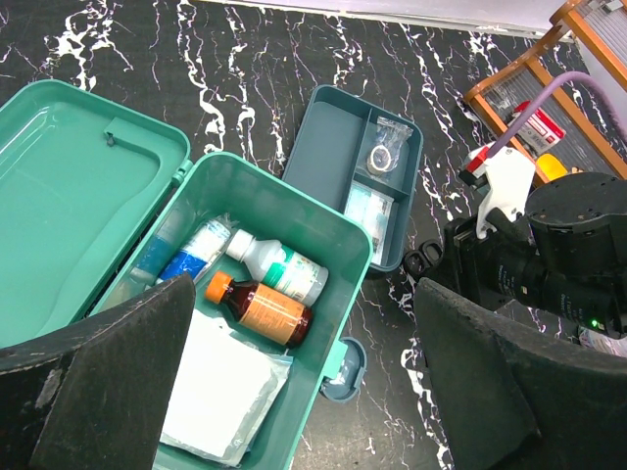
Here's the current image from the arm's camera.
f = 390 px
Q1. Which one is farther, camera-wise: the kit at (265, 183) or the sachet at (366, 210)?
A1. The sachet is the farther one.

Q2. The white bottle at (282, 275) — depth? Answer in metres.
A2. Its depth is about 0.367 m.

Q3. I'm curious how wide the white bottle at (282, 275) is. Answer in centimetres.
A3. roughly 4.2 cm

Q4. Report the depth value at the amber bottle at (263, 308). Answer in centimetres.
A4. Roughly 34.9 cm from the viewpoint.

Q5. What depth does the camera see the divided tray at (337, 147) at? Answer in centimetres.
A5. Looks like 48.8 cm.

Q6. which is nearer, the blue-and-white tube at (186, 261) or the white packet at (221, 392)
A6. The white packet.

